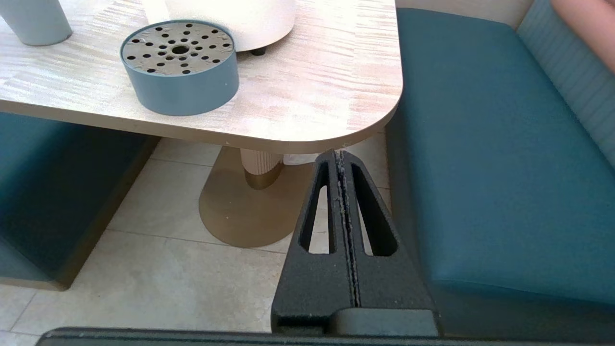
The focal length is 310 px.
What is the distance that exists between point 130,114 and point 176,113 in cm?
4.8

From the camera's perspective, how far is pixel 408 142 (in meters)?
0.815

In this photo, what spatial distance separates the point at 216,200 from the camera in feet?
3.643

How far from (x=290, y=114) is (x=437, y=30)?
3.538 ft

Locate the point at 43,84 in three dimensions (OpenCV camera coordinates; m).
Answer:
(-0.311, -0.106, 0.359)

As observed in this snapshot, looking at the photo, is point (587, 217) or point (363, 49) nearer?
point (363, 49)

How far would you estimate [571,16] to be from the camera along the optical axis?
93.8cm

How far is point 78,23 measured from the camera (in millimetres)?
460

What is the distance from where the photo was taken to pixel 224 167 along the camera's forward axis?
1.208 m

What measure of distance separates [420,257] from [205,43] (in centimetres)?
54.4

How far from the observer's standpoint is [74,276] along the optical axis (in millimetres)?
903

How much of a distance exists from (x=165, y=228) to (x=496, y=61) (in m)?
1.256

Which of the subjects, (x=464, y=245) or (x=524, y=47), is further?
(x=524, y=47)

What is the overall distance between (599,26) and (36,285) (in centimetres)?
171.5

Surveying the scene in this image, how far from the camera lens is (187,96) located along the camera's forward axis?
0.318 meters

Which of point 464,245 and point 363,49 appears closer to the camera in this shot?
point 363,49

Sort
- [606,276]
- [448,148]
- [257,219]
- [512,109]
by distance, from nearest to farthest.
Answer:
[606,276]
[448,148]
[512,109]
[257,219]

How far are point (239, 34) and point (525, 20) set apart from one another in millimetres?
1308

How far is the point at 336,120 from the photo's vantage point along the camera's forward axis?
34.6 centimetres

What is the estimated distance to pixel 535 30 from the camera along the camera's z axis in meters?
1.127

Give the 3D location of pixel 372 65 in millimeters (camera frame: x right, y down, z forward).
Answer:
(89, -152, 427)

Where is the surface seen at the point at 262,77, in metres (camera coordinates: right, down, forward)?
(-0.058, -0.123, 0.392)

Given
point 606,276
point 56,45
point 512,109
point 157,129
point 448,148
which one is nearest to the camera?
point 157,129
